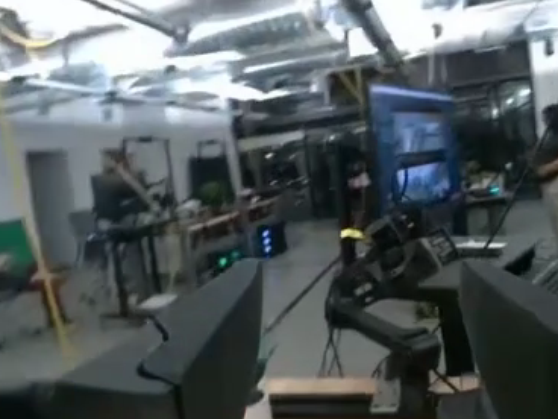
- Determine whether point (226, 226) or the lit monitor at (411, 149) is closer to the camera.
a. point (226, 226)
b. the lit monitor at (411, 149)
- b. the lit monitor at (411, 149)
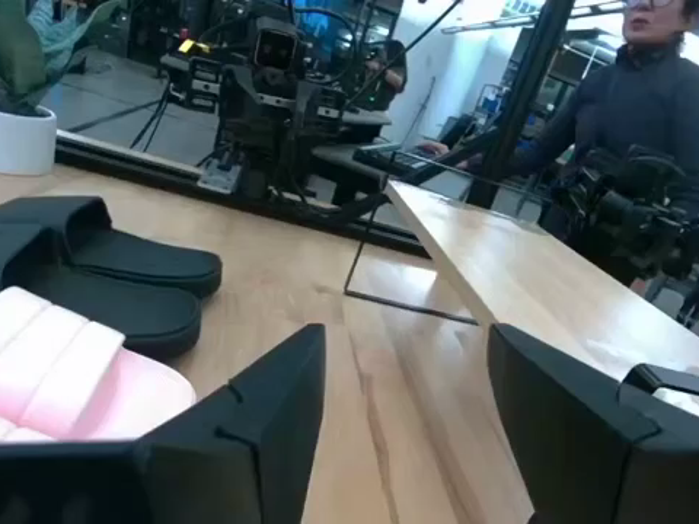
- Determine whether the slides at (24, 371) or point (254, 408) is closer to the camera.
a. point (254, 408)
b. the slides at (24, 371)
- a. point (254, 408)
